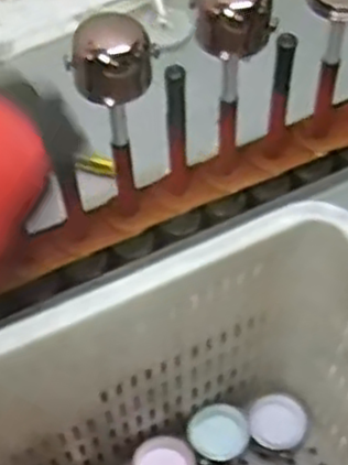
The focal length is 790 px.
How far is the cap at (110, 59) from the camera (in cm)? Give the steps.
Edge pixels: (110, 11), (110, 107)
Actual size ≈ 7.1 cm
Size in the image = 107 − 11 = 96 px
Depth = focal length × actual size / size in the image = 790 × 7.1 / 96 = 58.4 cm
